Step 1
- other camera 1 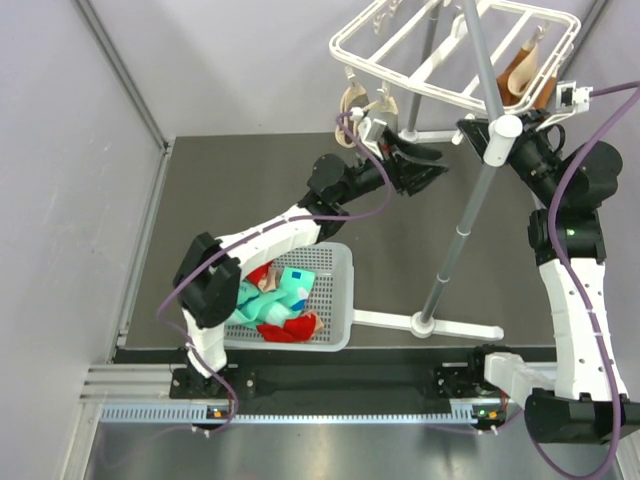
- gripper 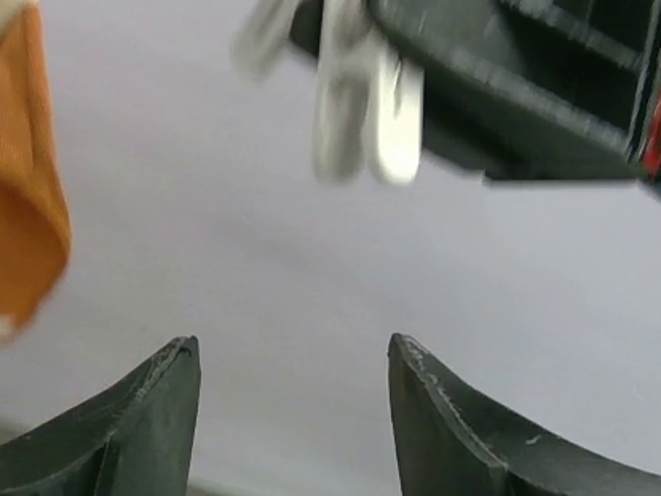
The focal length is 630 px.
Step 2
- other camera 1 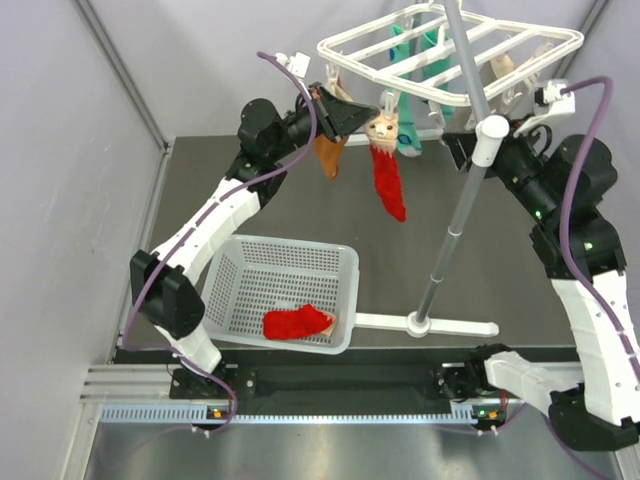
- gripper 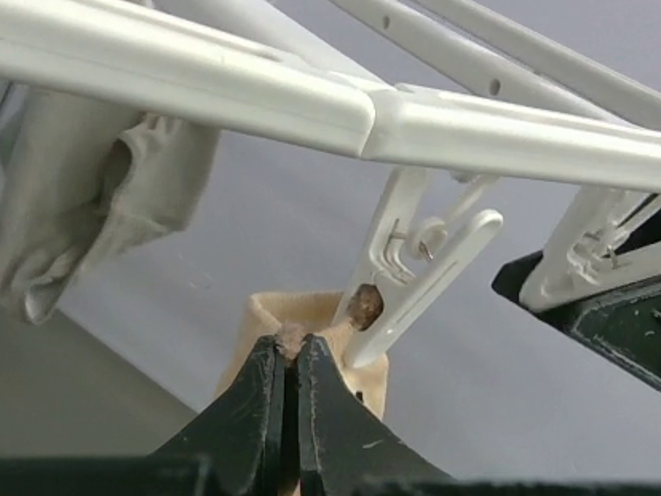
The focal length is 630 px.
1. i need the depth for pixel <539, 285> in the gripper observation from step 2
27 cm
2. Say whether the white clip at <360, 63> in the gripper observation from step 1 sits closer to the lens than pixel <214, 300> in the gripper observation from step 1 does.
Yes
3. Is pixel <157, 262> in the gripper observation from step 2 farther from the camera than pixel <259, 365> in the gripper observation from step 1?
Yes
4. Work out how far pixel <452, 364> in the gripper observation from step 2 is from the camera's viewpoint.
74 cm
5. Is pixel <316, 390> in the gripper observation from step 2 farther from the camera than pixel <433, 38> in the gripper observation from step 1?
No
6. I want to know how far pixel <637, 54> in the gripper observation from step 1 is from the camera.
15 cm
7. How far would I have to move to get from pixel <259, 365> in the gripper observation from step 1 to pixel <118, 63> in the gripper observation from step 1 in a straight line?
32 cm
